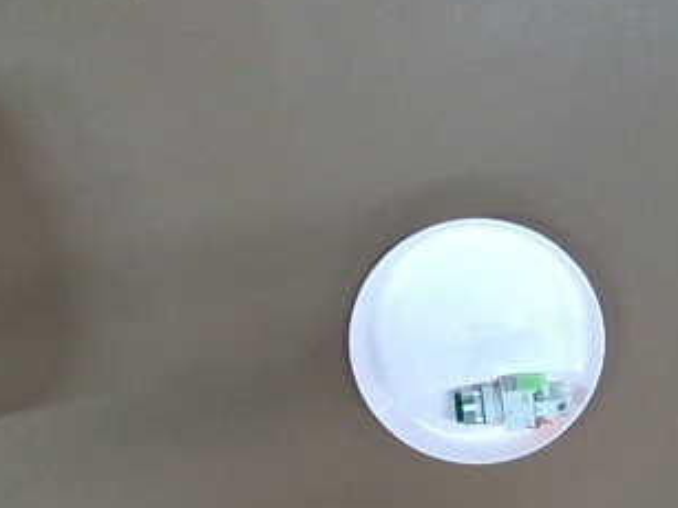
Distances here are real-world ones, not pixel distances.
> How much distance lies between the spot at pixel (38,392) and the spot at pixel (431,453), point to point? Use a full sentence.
Measured point to point, the spot at pixel (38,392) and the spot at pixel (431,453) are 12.1 inches apart.
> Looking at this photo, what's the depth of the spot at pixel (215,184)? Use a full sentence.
From the viewpoint of this photo, the spot at pixel (215,184) is 24.9 inches away.
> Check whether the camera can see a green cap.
Yes.
